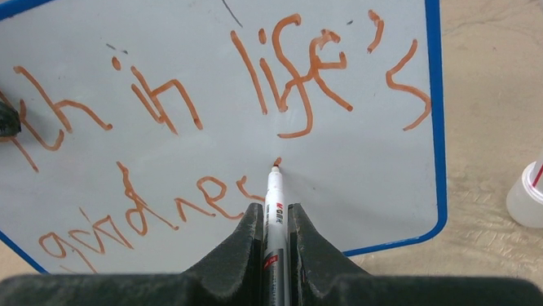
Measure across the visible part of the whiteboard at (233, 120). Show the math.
Physical span ~ 22.3 cm
Opposite edges: (23, 124), (443, 118)
Span in pixels = sqrt((443 - 23)**2 + (124 - 118)**2) = 420 px
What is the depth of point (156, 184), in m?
0.213
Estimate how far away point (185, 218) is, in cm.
23.1
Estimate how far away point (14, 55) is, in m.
0.165
